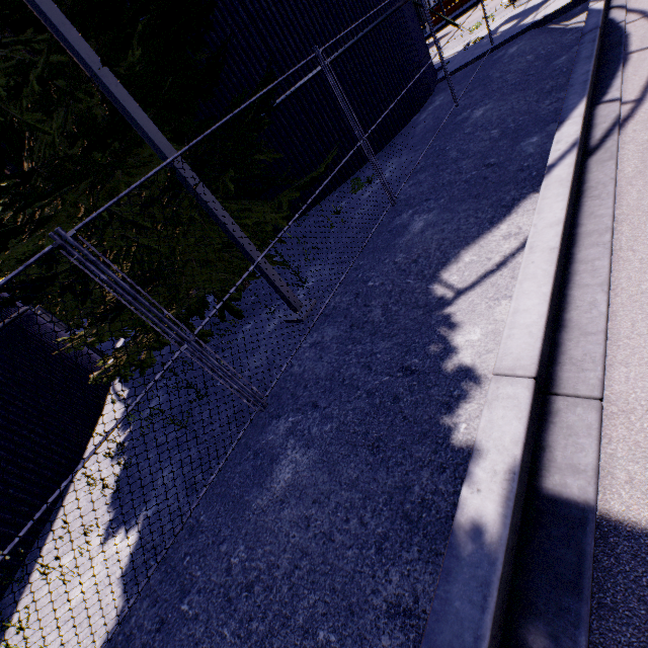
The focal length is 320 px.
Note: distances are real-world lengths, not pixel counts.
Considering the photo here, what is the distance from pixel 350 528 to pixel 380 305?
3.16 m

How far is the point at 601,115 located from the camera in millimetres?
5105

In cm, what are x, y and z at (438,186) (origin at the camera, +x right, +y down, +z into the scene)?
(232, -277, 653)

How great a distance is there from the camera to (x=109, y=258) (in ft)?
25.5

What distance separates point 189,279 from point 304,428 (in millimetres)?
4201

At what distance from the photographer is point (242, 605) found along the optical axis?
117 inches

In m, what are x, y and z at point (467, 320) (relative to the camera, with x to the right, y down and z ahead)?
(1.83, -0.05, 4.13)

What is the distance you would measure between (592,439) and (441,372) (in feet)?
5.16

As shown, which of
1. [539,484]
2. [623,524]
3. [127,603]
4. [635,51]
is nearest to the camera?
[623,524]

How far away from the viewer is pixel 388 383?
394cm

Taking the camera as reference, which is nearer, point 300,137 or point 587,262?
point 587,262

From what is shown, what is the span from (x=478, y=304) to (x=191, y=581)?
4.57 meters

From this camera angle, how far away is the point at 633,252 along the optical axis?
3258mm

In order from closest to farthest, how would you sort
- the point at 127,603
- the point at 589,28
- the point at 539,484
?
the point at 539,484 < the point at 127,603 < the point at 589,28

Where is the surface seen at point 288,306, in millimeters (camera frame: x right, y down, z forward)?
(-667, -329, 6012)

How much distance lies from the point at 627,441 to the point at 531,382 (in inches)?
26.6

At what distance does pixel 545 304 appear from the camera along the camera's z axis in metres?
3.07

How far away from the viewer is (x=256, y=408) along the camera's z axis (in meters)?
4.61

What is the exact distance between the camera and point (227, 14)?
818 centimetres

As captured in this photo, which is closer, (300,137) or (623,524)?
(623,524)

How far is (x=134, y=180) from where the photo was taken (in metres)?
5.46

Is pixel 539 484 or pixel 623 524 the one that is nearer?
pixel 623 524

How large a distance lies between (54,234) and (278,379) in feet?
10.5
